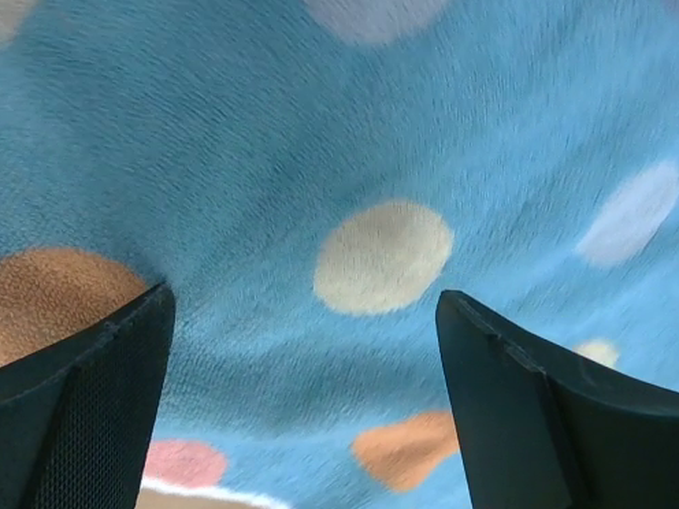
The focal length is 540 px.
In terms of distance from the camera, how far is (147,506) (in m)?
0.20

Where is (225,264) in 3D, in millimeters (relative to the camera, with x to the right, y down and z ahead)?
(-33, 3, 152)

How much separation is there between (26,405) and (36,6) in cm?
7.9

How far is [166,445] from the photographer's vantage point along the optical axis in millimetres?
185

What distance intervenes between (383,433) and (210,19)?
6.84 inches

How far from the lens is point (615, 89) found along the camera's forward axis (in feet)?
0.54

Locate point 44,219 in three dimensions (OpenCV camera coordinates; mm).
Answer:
(-71, -8, 127)

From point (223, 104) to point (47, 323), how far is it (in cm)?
7.6

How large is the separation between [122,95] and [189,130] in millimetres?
17

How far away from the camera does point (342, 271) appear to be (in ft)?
0.56

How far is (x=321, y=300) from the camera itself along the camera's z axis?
0.17 meters

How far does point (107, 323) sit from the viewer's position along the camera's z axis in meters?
0.11

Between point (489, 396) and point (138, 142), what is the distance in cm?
9.5

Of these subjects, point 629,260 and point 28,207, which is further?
point 629,260

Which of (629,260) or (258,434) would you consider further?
(629,260)

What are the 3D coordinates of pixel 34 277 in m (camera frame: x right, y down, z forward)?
(-0.078, 0.006, 0.134)

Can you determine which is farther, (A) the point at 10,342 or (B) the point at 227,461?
(B) the point at 227,461

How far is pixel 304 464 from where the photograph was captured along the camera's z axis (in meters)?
0.22

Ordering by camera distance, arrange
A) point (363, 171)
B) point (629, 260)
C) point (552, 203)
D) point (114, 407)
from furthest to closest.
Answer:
point (629, 260), point (552, 203), point (363, 171), point (114, 407)

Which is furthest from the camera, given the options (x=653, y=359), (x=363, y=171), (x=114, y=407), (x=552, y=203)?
(x=653, y=359)

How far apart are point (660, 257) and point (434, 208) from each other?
0.12 metres

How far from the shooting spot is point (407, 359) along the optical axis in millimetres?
204

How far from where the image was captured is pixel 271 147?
0.448 ft
